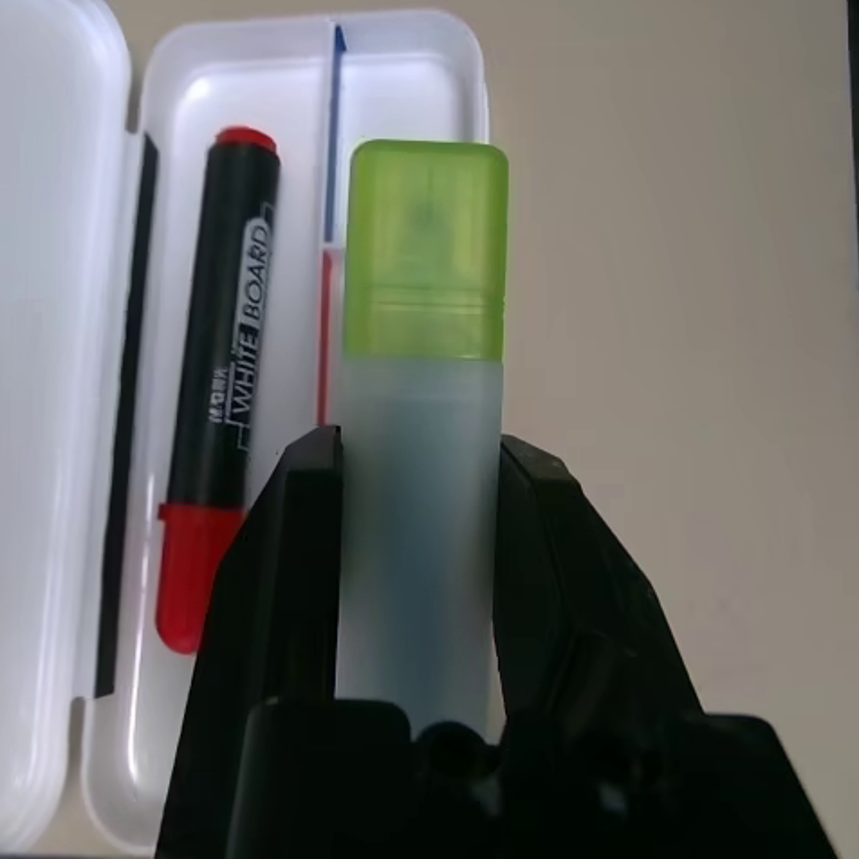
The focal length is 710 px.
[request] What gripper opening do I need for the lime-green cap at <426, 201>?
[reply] Approximately 24 millimeters.
